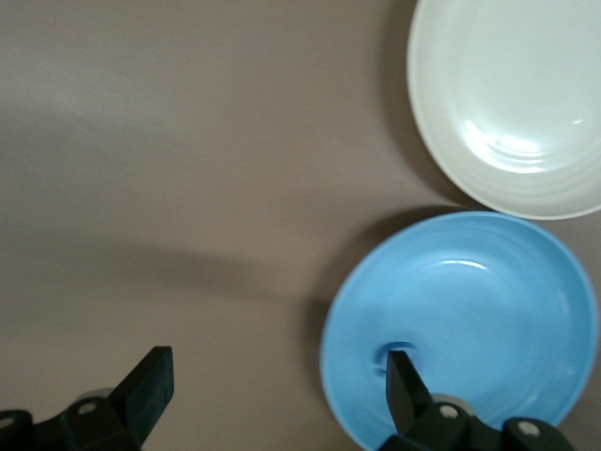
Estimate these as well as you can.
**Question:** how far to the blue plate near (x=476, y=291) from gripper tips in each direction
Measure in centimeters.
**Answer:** 13.8 cm to the right / 0.7 cm up / 10.4 cm forward.

